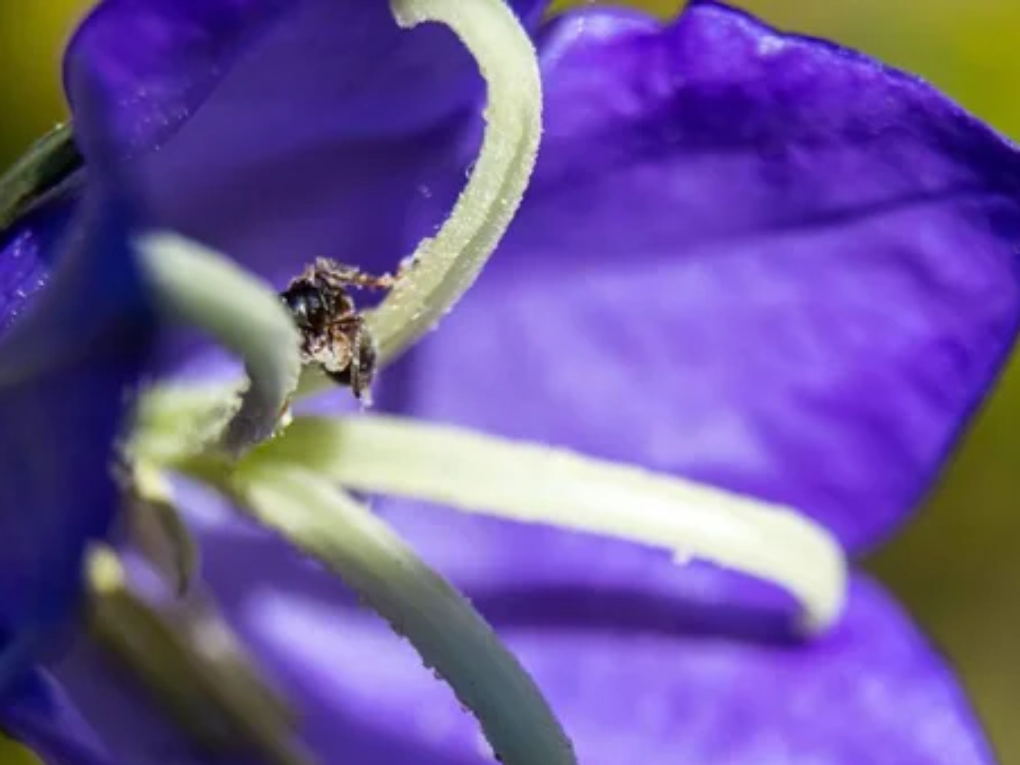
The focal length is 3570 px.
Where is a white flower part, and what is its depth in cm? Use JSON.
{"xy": [580, 501], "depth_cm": 7.2}
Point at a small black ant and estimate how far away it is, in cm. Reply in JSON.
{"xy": [335, 322], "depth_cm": 6.8}
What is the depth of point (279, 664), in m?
0.08
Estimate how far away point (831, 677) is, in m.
0.08
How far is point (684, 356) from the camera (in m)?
0.08
